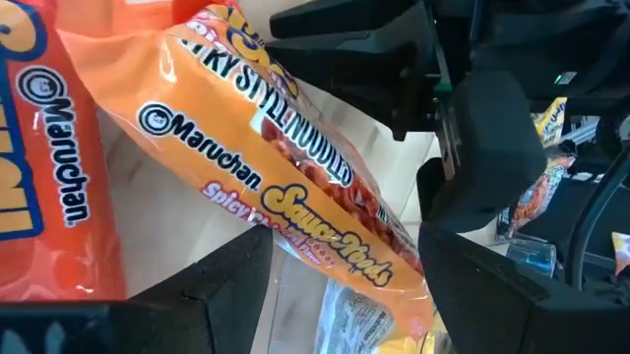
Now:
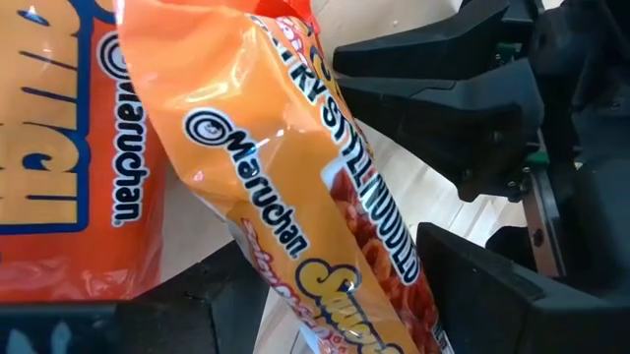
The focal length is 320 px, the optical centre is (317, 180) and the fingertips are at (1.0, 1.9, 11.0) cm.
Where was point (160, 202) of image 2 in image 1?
[106, 202]
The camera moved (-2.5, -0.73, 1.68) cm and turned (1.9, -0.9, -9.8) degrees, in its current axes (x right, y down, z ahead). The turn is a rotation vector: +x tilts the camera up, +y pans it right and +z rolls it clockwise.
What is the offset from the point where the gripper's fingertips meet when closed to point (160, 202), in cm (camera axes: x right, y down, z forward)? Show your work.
Same point in image 1: (106, 202)
Lens distortion: small
With the camera's turn undone = (106, 202) rotated by (-1.9, 0.9, 9.8) degrees = (111, 177)
Parallax in x = 111 - 160 = -49 px
Pixels from centre = 111 - 317 = -206 px
Depth = (focal length * move right - pixels from centre * move ahead) / parallax = (320 * (-2.5) - (-206) * 1.68) / (-49) = (-800 - (-346.08)) / (-49) = -453.92 / (-49) = 9.3 cm
Right of the camera = (x - centre x) * depth / focal length = (160 - 317) * 9.3 / 320 = -4.6 cm
Down from the camera = (y - centre y) * depth / focal length = (202 - 180) * 9.3 / 320 = 0.6 cm
From the fingertips = (right, down, depth) - fingertips = (-4.6, 0.6, 9.3) - (1.0, 1.9, 11.0) = (-5.6, -1.3, -1.7) cm
Between the fingers? no
